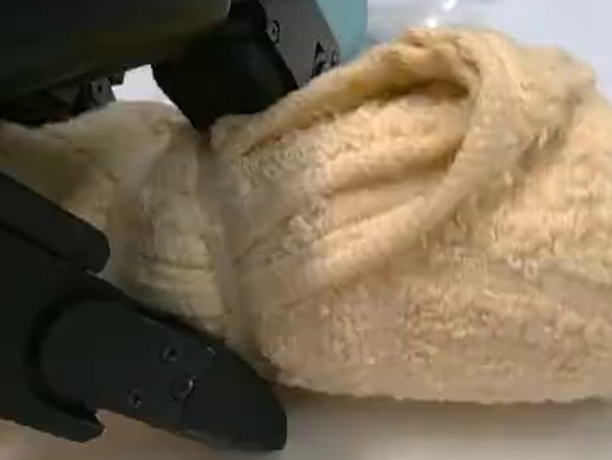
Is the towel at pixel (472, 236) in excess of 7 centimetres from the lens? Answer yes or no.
Yes
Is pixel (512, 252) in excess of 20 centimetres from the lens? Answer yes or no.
No
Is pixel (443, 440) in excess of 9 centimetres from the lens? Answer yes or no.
Yes
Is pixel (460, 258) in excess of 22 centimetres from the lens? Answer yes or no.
No
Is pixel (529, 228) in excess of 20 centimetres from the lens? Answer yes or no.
No
